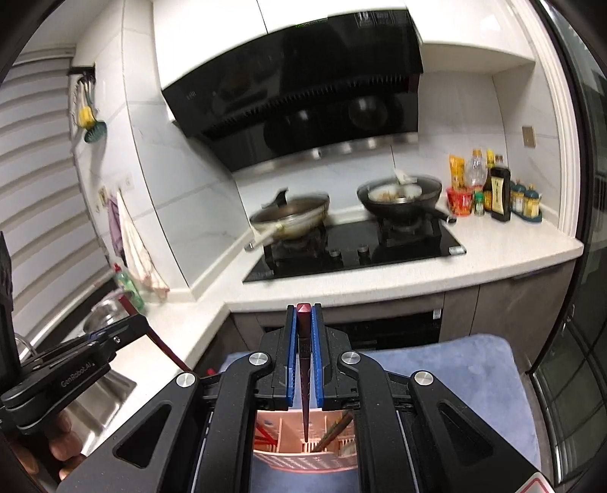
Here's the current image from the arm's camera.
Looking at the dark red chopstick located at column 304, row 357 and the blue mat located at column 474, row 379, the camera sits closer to the dark red chopstick.
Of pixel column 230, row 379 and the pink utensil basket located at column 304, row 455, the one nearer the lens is pixel column 230, row 379.
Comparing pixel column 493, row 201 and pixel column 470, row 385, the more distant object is pixel column 493, row 201.
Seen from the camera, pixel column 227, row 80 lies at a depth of 60 centimeters.
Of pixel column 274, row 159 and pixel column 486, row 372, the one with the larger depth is pixel column 274, row 159.
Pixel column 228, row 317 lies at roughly 75 centimeters from the camera.
